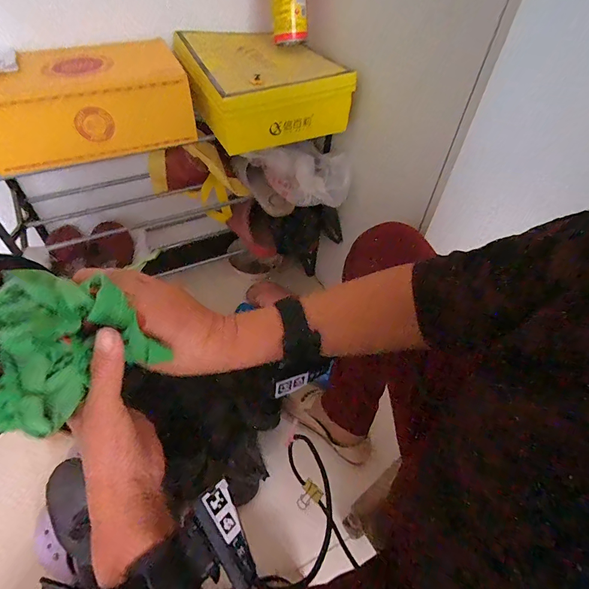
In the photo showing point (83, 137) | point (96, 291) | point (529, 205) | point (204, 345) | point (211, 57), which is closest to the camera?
point (96, 291)

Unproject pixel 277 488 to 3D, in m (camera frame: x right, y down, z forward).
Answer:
(-0.037, 0.382, 0.738)

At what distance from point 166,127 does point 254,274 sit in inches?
19.39

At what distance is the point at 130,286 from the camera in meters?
0.293

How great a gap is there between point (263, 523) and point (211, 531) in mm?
509

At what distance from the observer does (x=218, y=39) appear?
2.072 ft

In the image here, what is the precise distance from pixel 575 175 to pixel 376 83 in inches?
10.76

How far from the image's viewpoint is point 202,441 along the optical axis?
72.2cm

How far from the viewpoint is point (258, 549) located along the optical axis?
0.679 metres

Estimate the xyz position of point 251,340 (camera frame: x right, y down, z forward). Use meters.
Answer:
(-0.040, 0.041, 0.328)

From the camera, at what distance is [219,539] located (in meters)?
0.265

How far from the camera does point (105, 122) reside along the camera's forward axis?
1.703 ft

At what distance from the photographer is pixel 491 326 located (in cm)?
34.2

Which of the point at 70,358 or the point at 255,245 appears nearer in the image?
the point at 70,358

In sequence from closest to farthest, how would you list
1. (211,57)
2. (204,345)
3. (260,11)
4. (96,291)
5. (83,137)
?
(96,291), (204,345), (83,137), (211,57), (260,11)

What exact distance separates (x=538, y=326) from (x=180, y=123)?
55.4cm

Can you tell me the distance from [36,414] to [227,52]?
0.686 meters

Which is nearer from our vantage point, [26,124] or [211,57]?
[26,124]

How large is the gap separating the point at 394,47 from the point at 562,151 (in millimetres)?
226

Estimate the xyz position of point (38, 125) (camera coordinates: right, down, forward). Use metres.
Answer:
(-0.376, -0.248, 0.486)

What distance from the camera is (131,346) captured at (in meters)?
0.277

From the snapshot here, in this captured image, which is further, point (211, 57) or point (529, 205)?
point (211, 57)

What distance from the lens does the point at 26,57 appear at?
520mm
